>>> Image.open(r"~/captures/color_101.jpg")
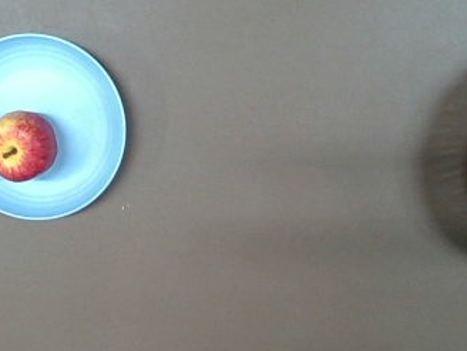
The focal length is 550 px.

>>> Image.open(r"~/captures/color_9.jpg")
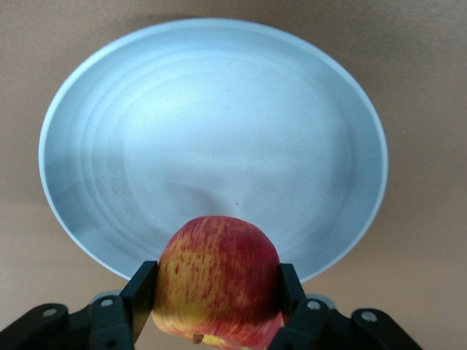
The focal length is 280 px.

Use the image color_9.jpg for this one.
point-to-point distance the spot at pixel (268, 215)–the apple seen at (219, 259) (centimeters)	8.3
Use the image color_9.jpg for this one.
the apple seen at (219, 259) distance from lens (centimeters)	13.0
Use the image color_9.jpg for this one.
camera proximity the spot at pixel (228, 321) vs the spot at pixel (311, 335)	spot at pixel (311, 335)
